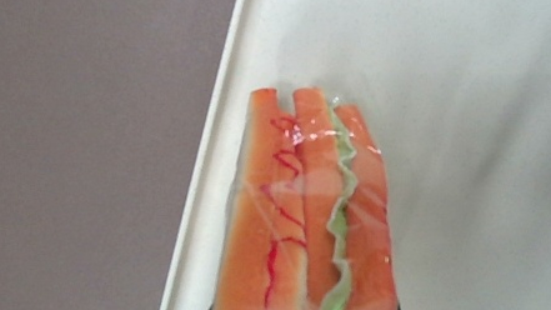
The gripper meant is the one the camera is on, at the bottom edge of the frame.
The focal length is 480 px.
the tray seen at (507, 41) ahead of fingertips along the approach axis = 0.077 metres
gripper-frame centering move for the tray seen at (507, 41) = 0.085 metres to the right / 0.086 metres up
